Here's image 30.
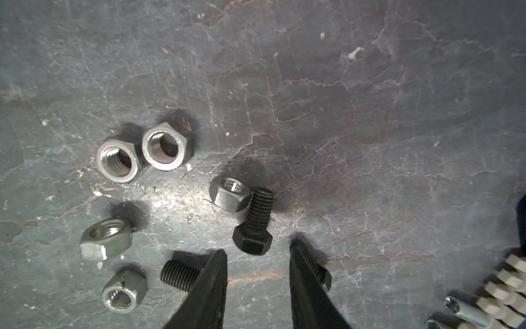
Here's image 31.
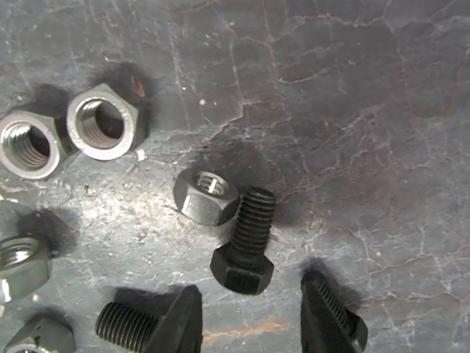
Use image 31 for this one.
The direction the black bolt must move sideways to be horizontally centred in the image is right.
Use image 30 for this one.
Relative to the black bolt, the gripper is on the right.
